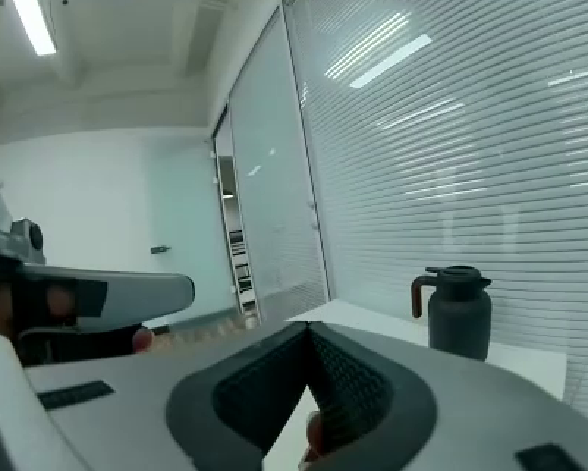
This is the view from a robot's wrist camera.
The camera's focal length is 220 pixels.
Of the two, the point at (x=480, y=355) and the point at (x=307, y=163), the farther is the point at (x=307, y=163).
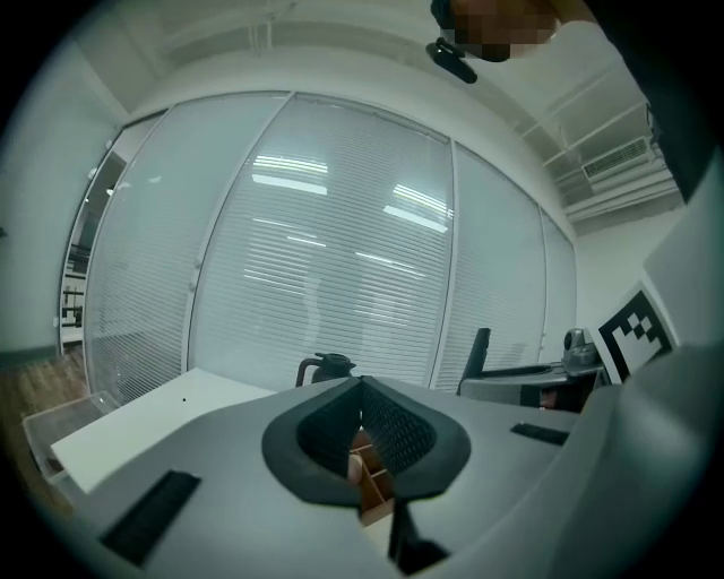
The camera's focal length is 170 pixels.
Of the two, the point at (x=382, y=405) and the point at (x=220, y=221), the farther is the point at (x=220, y=221).
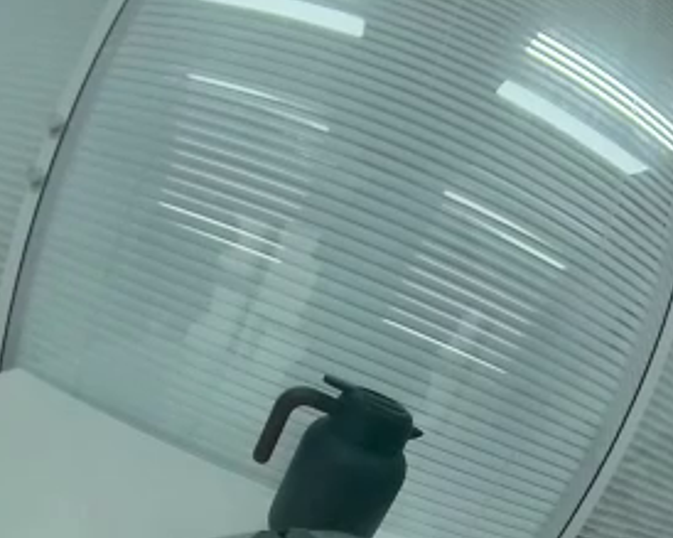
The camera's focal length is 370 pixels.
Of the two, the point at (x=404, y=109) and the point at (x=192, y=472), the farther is the point at (x=404, y=109).
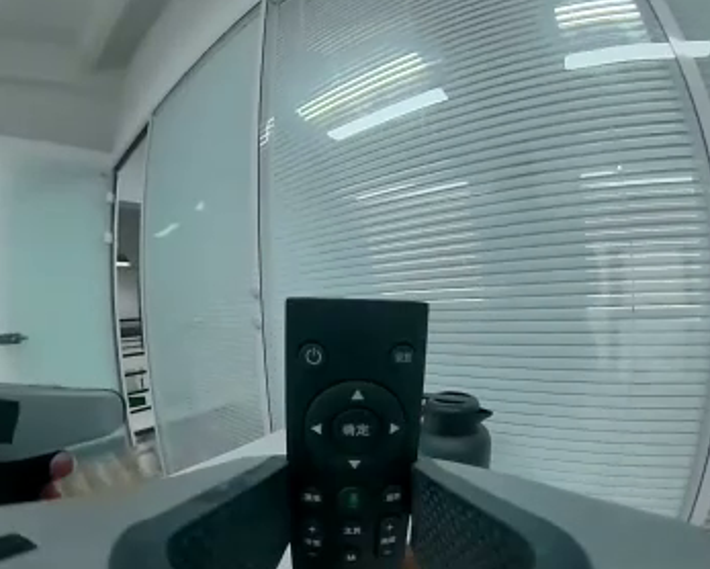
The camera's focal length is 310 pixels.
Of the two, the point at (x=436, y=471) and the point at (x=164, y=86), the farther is the point at (x=164, y=86).
